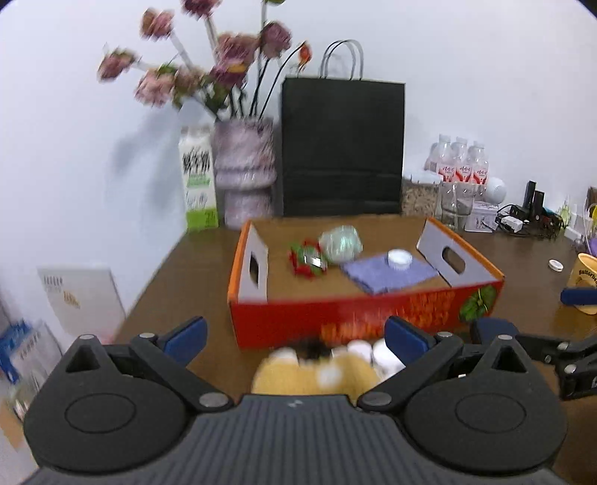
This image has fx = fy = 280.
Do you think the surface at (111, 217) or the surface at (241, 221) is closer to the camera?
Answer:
The surface at (241, 221).
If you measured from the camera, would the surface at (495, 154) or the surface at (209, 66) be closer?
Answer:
The surface at (209, 66).
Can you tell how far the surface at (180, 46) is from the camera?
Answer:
Roughly 0.512 metres.
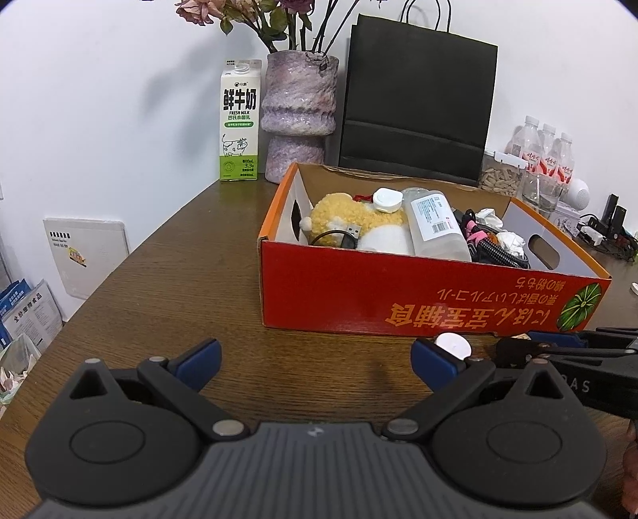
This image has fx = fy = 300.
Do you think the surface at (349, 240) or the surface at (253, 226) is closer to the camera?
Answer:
The surface at (349, 240).
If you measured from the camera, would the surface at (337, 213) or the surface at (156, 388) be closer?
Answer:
The surface at (156, 388).
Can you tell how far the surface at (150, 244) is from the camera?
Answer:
Roughly 0.310 metres.
